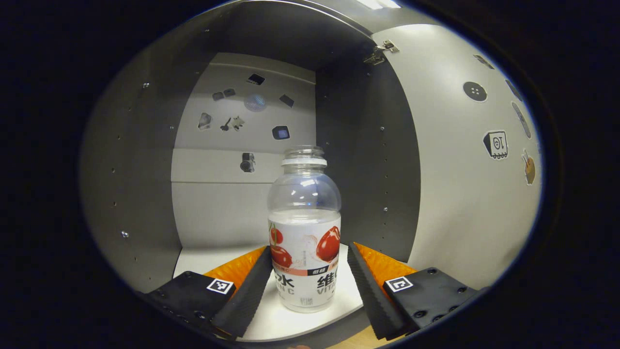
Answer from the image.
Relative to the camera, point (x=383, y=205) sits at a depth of 9 inches.
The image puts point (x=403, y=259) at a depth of 7 inches.
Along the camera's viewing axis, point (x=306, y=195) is 5 inches out.
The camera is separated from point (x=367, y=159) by 11 inches.
